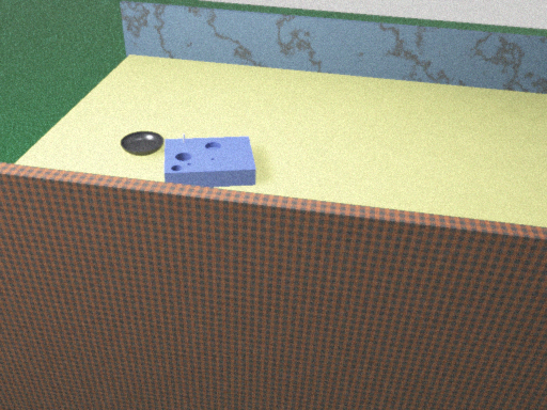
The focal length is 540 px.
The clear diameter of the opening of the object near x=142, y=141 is 9.1 cm.
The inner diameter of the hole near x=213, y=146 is 3.5 cm.
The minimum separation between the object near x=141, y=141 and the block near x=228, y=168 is 1.3 cm.
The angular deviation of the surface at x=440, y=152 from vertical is 90°.
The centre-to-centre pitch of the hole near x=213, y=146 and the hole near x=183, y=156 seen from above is 7.5 cm.
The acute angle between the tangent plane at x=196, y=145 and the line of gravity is 90°.
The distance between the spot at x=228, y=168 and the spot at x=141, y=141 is 26.7 cm.
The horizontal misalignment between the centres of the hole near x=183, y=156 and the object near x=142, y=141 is 14.3 cm.
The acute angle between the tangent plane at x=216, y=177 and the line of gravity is 0°.
